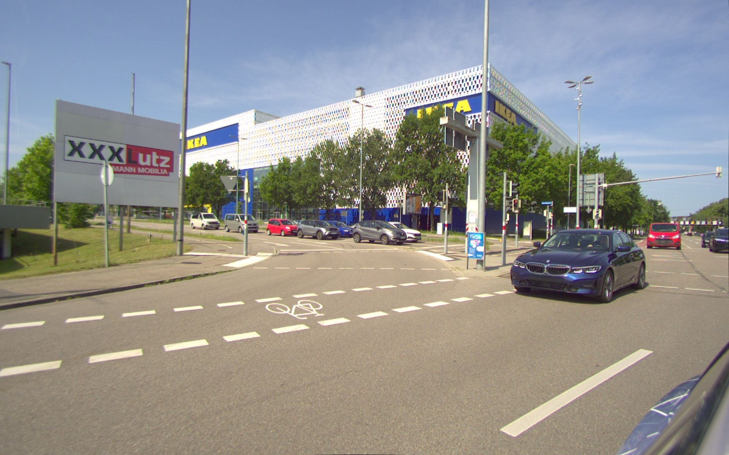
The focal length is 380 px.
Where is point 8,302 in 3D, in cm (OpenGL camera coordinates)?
(-601, -131, -645)

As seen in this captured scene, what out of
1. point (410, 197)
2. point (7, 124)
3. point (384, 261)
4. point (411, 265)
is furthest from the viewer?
point (410, 197)

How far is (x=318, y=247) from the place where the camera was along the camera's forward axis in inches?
866

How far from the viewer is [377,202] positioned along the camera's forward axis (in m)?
60.9

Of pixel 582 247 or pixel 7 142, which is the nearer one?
pixel 582 247

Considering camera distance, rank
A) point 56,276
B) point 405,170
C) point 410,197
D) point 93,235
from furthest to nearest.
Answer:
1. point 405,170
2. point 410,197
3. point 93,235
4. point 56,276

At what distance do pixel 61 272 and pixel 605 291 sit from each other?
12.6 meters

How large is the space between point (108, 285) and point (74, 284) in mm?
649

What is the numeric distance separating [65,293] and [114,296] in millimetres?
886

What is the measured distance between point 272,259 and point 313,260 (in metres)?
1.61

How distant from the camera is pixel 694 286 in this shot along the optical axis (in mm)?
9338

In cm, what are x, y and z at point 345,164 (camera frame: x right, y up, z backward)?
(-256, 1017, -6750)

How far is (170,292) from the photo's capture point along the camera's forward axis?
784cm

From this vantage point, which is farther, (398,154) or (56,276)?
(398,154)

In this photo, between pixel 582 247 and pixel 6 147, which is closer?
pixel 582 247

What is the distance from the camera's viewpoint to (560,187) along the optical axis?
50.1m

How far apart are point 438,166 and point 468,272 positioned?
138 ft

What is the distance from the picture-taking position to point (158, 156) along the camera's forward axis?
1884cm

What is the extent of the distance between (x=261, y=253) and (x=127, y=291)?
9.75 metres

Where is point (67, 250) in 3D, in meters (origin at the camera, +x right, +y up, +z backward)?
(-17.60, -1.60, -22.74)

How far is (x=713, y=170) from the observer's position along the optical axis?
28.7m

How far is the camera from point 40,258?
19.4 meters

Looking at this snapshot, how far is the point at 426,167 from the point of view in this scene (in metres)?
54.3
